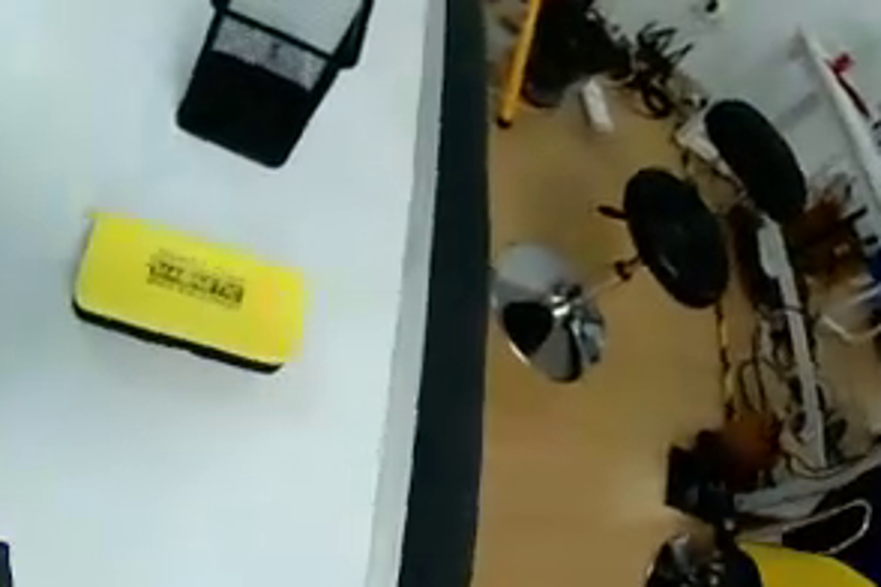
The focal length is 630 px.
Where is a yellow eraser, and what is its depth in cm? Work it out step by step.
Position in the image: (160, 283)
Endpoints: (81, 261), (299, 325)
Size in the image = sqrt((299 - 81)**2 + (325 - 261)**2) = 227 px
Real size ~ 10.9 cm
Depth = focal length * real size / size in the image = 630 * 10.9 / 227 = 30.3 cm
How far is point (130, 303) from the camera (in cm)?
27.2
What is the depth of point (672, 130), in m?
2.432
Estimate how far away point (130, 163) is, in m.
0.328
